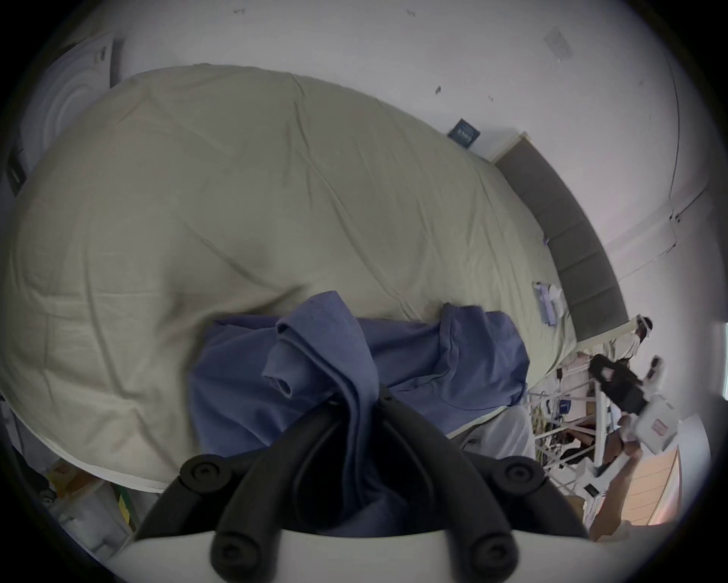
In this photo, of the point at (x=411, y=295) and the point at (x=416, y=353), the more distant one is the point at (x=411, y=295).
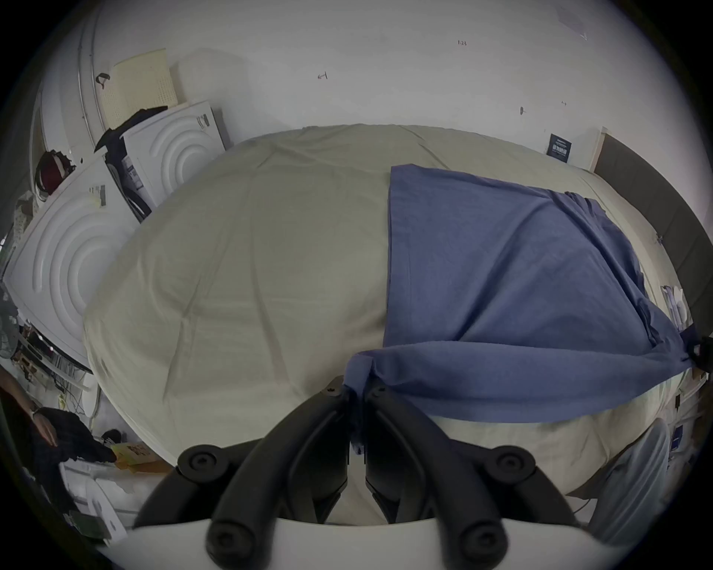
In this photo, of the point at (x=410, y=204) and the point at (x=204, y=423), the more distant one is the point at (x=410, y=204).
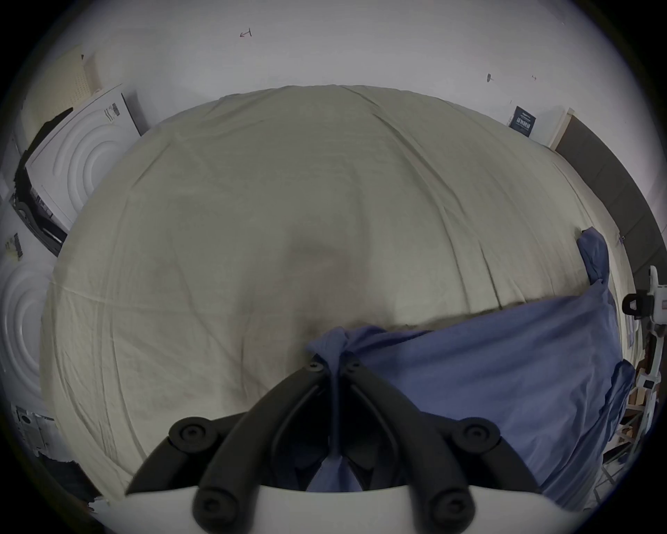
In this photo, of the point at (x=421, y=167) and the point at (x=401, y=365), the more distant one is the point at (x=421, y=167).
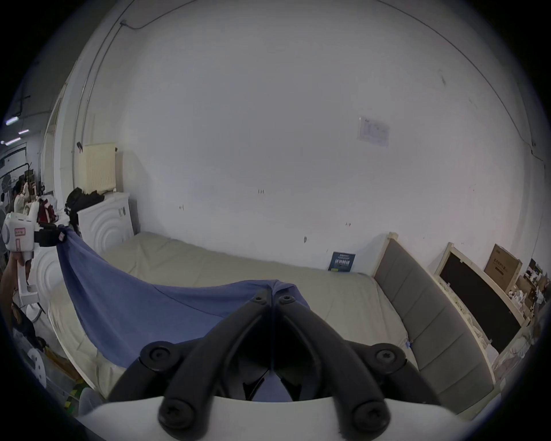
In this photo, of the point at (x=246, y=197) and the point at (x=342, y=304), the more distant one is the point at (x=246, y=197).
